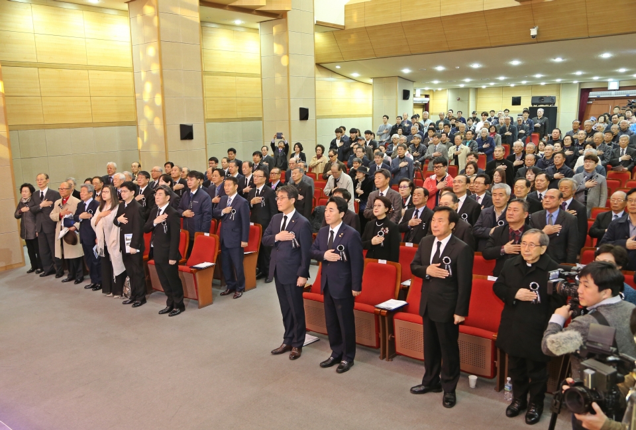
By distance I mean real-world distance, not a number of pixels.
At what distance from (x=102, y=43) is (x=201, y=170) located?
151 inches

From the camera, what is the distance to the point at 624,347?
2508mm

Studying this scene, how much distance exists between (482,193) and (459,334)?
2.19m

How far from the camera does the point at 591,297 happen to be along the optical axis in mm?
2572

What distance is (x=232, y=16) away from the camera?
13.3m

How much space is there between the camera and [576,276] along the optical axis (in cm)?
284

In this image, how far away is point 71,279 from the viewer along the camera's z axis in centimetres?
788

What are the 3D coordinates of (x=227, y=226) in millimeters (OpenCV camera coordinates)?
(-1206, 159, 6641)

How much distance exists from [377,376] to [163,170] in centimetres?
730

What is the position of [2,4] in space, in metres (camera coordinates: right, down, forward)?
(-6.27, -4.19, 9.91)

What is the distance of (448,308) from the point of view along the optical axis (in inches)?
149

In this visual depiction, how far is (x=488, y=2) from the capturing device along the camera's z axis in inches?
488

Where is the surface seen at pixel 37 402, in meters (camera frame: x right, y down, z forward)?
(-2.41, 1.61, 4.27)

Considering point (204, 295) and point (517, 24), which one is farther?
point (517, 24)

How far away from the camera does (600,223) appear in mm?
5375

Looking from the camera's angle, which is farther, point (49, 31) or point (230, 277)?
point (49, 31)

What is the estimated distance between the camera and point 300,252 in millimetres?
4836

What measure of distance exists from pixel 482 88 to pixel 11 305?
24824mm

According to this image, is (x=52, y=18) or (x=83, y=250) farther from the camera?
(x=52, y=18)

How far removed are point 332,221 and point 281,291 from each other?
3.04 ft

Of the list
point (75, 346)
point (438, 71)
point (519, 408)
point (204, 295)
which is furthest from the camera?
point (438, 71)

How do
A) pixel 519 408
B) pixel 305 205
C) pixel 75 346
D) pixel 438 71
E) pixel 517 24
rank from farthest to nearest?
pixel 438 71 → pixel 517 24 → pixel 305 205 → pixel 75 346 → pixel 519 408

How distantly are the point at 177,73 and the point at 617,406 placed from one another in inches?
400
